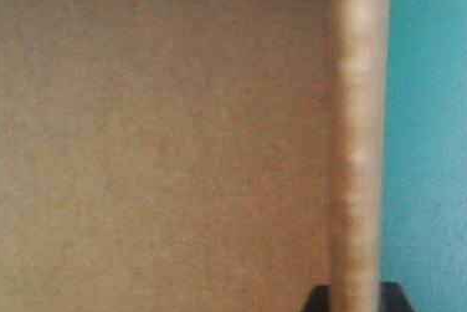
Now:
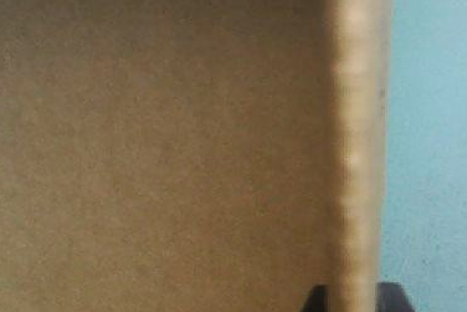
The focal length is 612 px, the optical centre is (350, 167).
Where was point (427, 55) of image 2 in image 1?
out of view
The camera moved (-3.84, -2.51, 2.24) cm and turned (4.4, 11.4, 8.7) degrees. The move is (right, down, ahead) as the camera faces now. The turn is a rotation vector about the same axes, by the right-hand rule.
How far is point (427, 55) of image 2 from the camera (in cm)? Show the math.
Match in image 1: out of view, so can't triangulate
Depth ≈ 48.3 cm
